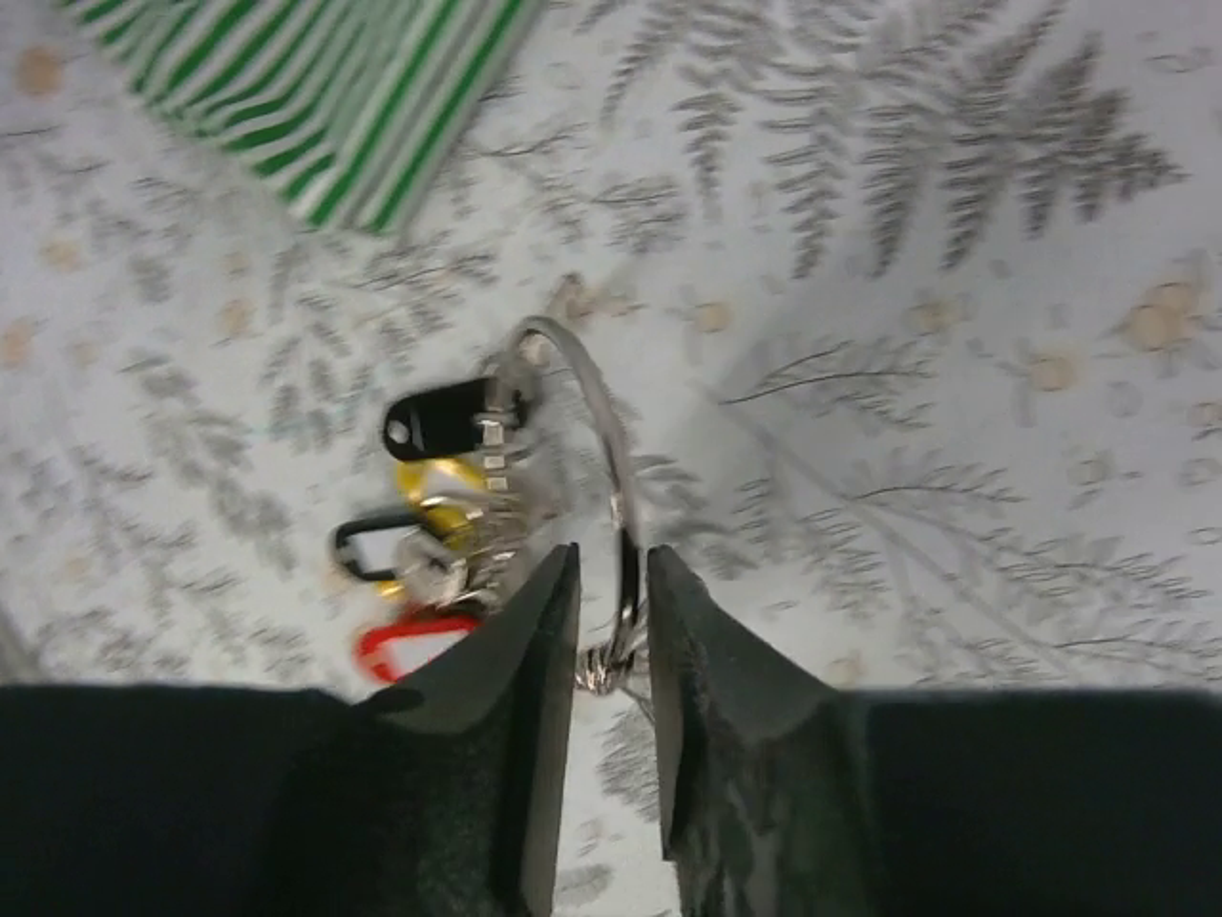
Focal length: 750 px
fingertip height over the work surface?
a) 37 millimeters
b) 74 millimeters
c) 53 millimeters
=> b
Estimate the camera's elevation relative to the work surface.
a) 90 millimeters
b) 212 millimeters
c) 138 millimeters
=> b
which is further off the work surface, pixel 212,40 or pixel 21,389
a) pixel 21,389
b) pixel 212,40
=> b
